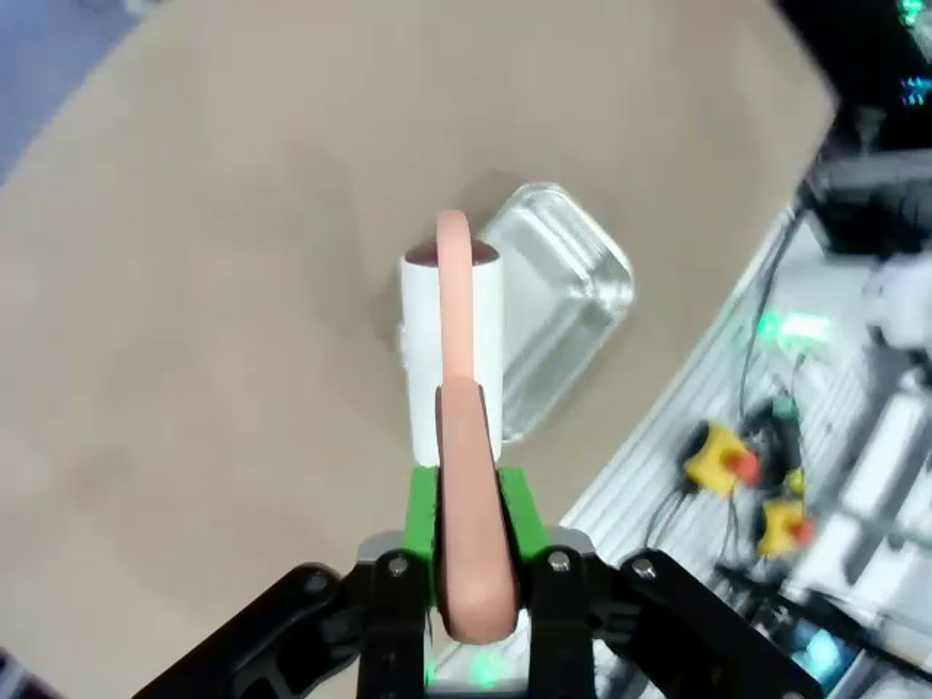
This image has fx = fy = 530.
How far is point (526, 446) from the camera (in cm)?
46.4
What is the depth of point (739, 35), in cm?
49.8
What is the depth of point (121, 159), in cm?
34.2
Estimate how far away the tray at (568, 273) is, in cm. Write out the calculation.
True span ≈ 15.9 cm
Edges: (548, 183), (571, 386)
Span in pixels = √((571 - 548)² + (386 - 183)²) = 204 px
Depth = focal length × true span / span in pixels = 530 × 15.9 / 204 = 41.3 cm
